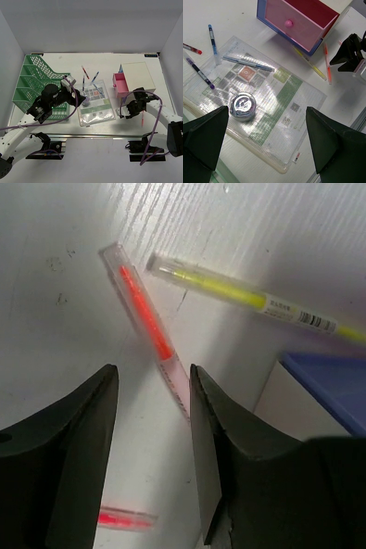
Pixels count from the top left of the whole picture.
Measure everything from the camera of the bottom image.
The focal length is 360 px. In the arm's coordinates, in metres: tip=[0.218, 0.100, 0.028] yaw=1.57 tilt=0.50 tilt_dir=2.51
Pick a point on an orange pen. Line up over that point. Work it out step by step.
Orange pen: pixel (148, 327)
Going straight down, the gripper lands at: (142, 351)
Gap right in the image ≈ 0.002 m
Gap up in the image ≈ 0.013 m
Image right, in the arm's axes = (cos(yaw), sin(yaw)) = (cos(1.57), sin(1.57)) = (0.001, 1.000)
Image up, in the arm's axes = (-sin(yaw), cos(yaw)) = (-1.000, 0.001)
Move = gap right × image right + gap up × image up = 0.002 × (0.001, 1.000) + 0.013 × (-1.000, 0.001) = (-0.013, 0.002) m
New position = tip + move = (0.218, 0.100) + (-0.013, 0.002) = (0.205, 0.102) m
Length of the move = √((-0.013)² + 0.002²) = 0.013 m
Lined up to begin with (within 0.02 m)? 0.013 < 0.02, so yes
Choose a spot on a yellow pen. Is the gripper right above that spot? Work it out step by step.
Yellow pen: pixel (260, 296)
Going straight down, the gripper lands at: (142, 351)
Gap right in the image ≈ 0.054 m
Gap up in the image ≈ 0.022 m
Image right, in the arm's axes = (cos(yaw), sin(yaw)) = (cos(1.57), sin(1.57)) = (0.001, 1.000)
Image up, in the arm's axes = (-sin(yaw), cos(yaw)) = (-1.000, 0.001)
Move = gap right × image right + gap up × image up = 0.054 × (0.001, 1.000) + 0.022 × (-1.000, 0.001) = (-0.022, 0.054) m
New position = tip + move = (0.218, 0.100) + (-0.022, 0.054) = (0.196, 0.154) m
Length of the move = √((-0.022)² + 0.054²) = 0.058 m
Lined up (within 0.02 m)? 0.058 ≥ 0.02, so no
